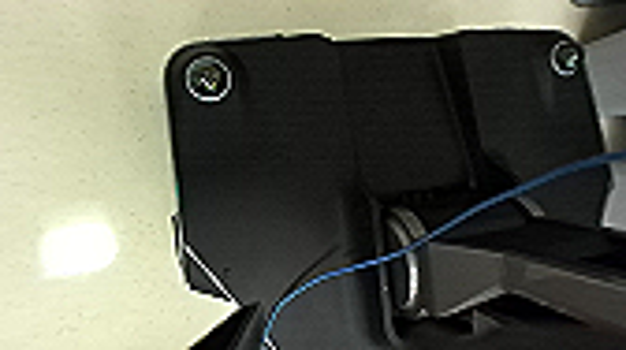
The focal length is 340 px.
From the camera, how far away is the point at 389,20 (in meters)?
0.773

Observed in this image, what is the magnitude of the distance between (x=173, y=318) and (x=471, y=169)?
61.5 centimetres

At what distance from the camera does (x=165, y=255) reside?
67.2 centimetres

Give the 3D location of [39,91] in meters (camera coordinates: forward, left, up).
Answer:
(0.634, 0.513, 0.158)

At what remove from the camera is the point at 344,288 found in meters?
0.407

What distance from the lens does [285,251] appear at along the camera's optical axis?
16.12 inches

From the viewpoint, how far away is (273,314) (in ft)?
1.292

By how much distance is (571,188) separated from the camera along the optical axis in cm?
51.6

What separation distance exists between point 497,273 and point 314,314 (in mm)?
213

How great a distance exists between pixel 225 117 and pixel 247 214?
12.3 cm

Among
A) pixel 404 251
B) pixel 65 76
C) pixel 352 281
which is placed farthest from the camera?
pixel 65 76

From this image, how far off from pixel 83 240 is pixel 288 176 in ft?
1.577

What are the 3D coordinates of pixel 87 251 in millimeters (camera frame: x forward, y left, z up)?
(649, 431, -146)

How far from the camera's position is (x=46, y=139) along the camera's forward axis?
2.080 feet

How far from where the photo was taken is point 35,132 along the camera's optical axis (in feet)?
2.069

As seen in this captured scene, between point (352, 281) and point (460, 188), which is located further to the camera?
point (460, 188)

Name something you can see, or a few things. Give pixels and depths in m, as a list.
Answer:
- pale speckled floor (83, 139): 0.646 m
